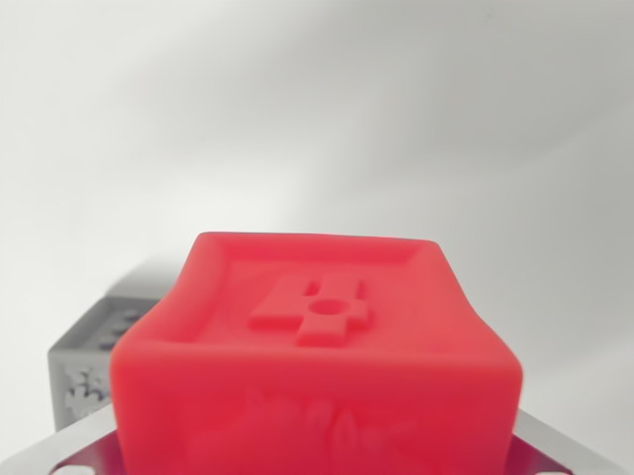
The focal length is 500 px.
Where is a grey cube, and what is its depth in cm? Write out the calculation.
Position in the image: (80, 356)
Edge pixels: (55, 426), (116, 296)
Size in pixels = √((116 − 55)² + (426 − 296)²) = 144 px
True size ≈ 6.2 cm
Depth = focal length × true size / size in pixels = 500 × 6.2 / 144 = 21.5 cm
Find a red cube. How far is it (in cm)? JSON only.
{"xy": [353, 393], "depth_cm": 6.9}
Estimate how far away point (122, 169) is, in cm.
22.8
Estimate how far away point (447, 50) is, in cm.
21.2
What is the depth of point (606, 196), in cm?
23.0
